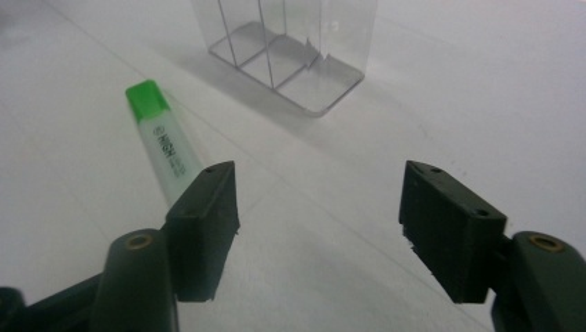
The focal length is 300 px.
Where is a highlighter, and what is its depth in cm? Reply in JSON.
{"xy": [162, 143], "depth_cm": 18.5}
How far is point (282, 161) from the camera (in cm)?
19.0
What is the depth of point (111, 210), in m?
0.178
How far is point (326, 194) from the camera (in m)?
0.174
